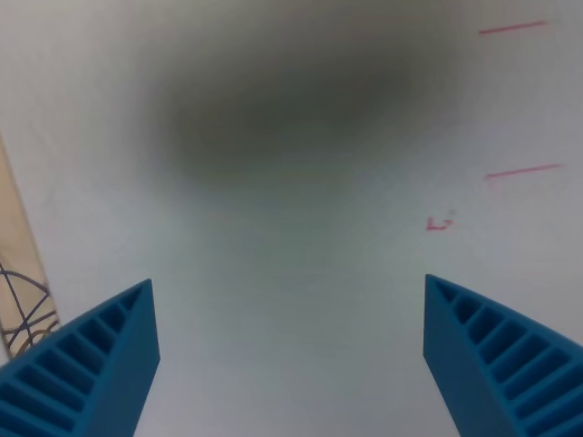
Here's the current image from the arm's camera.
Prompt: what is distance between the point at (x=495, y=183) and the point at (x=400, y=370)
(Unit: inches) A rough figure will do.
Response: Approx. 4 inches

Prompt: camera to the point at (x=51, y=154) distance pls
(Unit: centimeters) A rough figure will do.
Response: Approx. 33 centimeters

